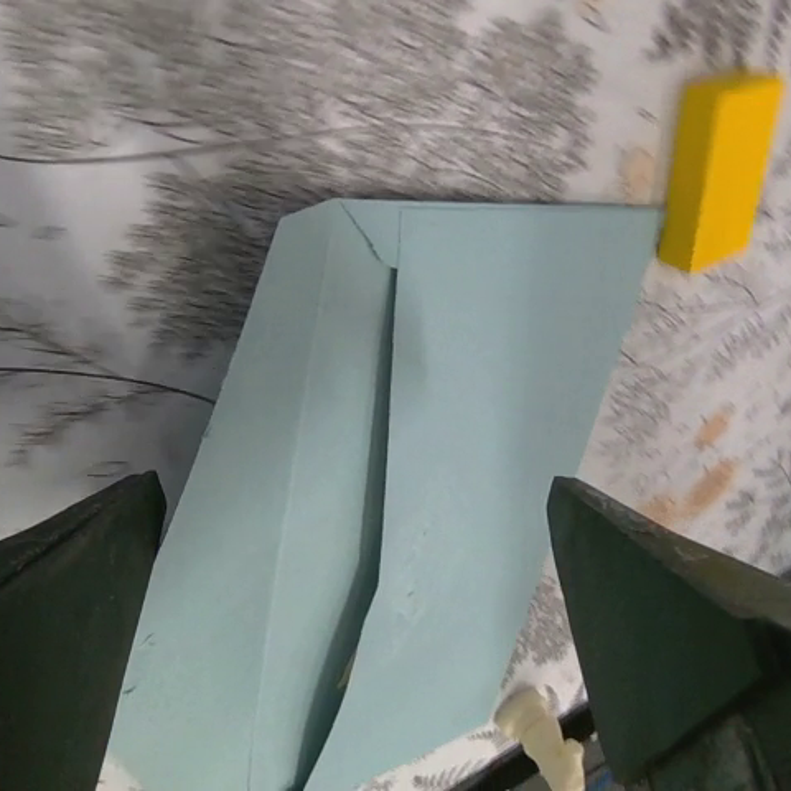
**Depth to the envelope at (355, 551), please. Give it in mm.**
It's roughly 198 mm from the lens.

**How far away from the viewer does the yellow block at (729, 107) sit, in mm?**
The yellow block at (729, 107) sits about 178 mm away.

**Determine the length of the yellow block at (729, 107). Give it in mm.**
Best guess, 52 mm.

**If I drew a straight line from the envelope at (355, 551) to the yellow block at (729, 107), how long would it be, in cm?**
Roughly 15.2 cm.

